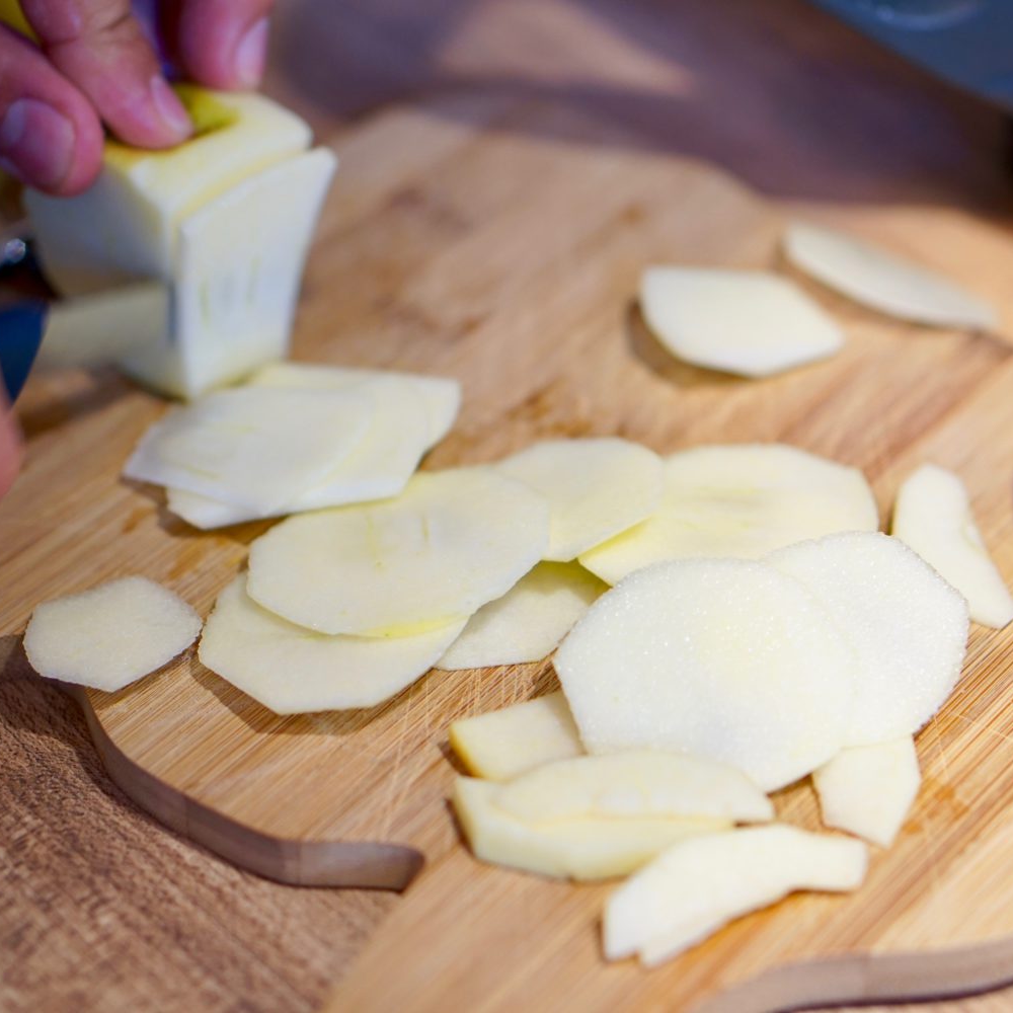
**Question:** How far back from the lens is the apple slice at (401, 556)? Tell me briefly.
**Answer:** 0.391 metres or so.

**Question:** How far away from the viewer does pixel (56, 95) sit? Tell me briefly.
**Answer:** Estimated at 0.410 metres.

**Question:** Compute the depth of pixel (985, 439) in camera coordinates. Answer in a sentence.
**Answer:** The camera is 0.429 metres from pixel (985, 439).

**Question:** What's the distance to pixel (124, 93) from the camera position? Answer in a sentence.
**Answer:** It's roughly 0.415 metres from the lens.

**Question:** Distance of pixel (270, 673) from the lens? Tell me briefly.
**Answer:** Depth: 0.374 metres.

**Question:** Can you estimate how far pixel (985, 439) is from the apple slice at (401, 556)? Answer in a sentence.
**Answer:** It's about 0.124 metres.

